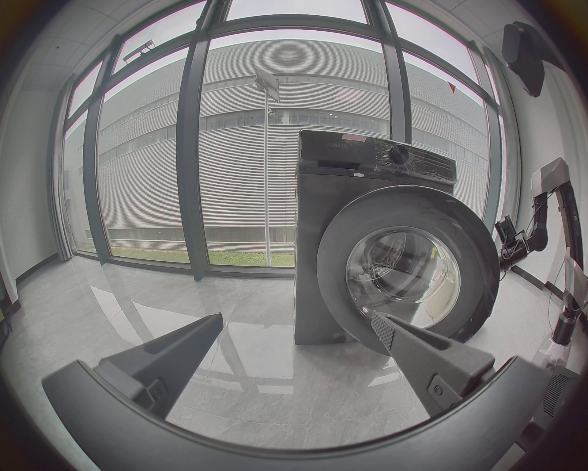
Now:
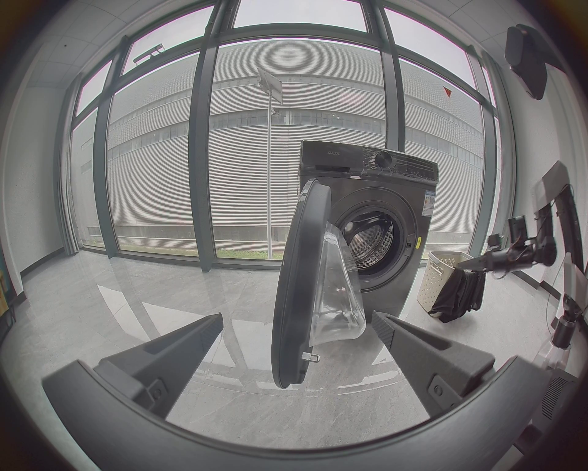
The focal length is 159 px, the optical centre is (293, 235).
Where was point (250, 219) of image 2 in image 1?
[245, 223]
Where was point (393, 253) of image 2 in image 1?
[406, 263]
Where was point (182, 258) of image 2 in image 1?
[174, 265]
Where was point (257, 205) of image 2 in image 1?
[252, 208]
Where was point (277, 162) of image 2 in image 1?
[274, 162]
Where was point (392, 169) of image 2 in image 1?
[409, 166]
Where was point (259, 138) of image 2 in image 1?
[254, 134]
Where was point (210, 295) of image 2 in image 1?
[202, 307]
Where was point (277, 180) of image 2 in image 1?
[275, 181]
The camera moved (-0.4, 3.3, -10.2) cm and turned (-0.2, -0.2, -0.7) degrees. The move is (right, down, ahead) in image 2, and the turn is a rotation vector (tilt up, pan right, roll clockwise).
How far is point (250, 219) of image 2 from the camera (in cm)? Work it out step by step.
In image 1: (245, 223)
Lens distortion: small
With the camera's turn undone = (245, 223) rotated by (0.2, 0.2, 0.7) degrees = (246, 222)
Shift in x = 246 - 250 = -4 px, too small to triangulate
Depth: about 123.3 cm
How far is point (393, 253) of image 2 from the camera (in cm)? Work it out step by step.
In image 1: (406, 263)
Lens distortion: too large to triangulate
Depth: about 63.4 cm
